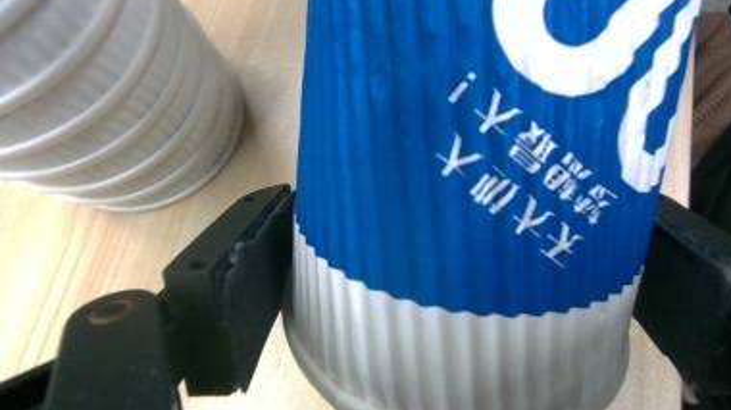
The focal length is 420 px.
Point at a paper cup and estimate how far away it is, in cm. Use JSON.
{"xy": [497, 60], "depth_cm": 4.8}
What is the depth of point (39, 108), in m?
0.09
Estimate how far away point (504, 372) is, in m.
0.06
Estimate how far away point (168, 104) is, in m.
0.12
